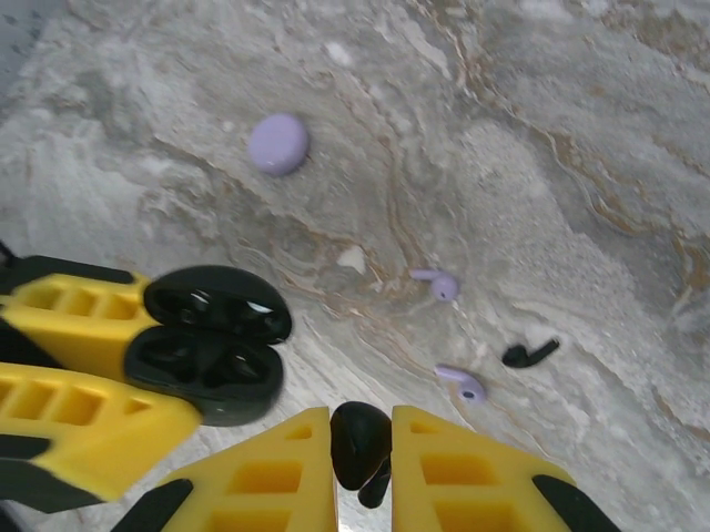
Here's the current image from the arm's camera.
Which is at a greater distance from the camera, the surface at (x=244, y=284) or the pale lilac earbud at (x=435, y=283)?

The pale lilac earbud at (x=435, y=283) is the more distant one.

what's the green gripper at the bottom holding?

the gripper's yellow, and it's holding a black earbud

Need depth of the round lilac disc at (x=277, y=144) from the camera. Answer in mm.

Roughly 331 mm.

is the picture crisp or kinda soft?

a bit soft and grainy

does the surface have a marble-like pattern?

yes, swirly grey and brown

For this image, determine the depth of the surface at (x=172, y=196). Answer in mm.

Approximately 383 mm.

